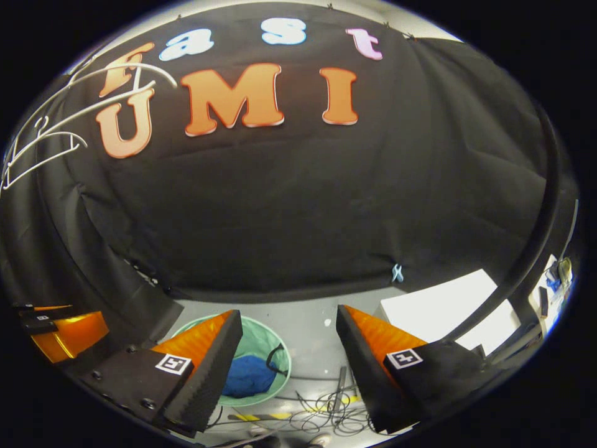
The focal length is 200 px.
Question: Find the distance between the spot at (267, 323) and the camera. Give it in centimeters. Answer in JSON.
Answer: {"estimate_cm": 109.1}

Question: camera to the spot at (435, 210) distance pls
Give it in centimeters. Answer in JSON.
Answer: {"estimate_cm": 101.6}

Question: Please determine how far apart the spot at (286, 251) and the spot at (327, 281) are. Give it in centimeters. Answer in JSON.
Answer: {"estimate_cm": 39.7}

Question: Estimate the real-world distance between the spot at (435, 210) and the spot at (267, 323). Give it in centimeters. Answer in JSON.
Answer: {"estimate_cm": 130.5}

